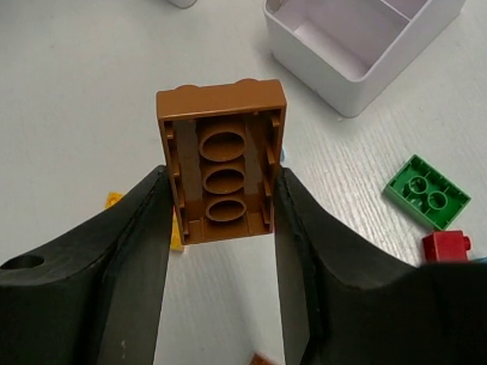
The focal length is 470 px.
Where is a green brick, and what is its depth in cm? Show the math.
Location: (420, 192)
Endpoints: (398, 173), (454, 218)
Size in the image = sqrt((454 - 398)**2 + (218 - 173)**2) = 72 px
True size ~ 4.7 cm
Depth = focal length * true size / size in the image = 470 * 4.7 / 72 = 30.7 cm
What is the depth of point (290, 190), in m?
0.121
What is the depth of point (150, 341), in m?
0.111
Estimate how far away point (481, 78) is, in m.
0.368
